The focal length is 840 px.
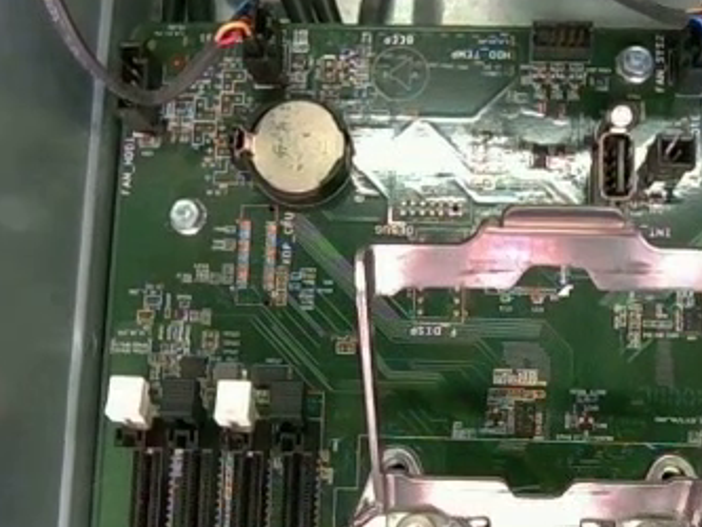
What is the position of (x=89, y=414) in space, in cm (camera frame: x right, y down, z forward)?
(-5.3, 3.1, 17.6)

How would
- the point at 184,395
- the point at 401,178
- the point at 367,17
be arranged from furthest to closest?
the point at 367,17 > the point at 401,178 > the point at 184,395

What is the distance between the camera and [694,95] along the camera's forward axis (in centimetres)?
17.5

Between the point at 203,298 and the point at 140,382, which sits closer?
the point at 140,382

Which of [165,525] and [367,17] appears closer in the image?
[165,525]

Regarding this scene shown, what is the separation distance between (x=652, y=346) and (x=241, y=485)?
0.09 meters

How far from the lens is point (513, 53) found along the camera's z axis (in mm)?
182

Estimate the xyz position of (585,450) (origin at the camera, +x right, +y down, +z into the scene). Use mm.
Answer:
(47, 38, 162)

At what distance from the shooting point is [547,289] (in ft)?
0.56

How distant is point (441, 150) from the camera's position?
180 millimetres

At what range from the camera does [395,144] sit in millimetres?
182

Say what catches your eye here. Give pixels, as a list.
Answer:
- cpu cover [631,262]

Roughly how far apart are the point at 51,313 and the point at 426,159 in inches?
3.18

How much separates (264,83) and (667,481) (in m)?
0.12

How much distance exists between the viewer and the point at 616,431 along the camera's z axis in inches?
6.39

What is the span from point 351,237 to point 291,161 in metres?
0.02

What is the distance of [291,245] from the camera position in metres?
0.18

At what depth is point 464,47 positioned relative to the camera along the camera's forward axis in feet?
0.60
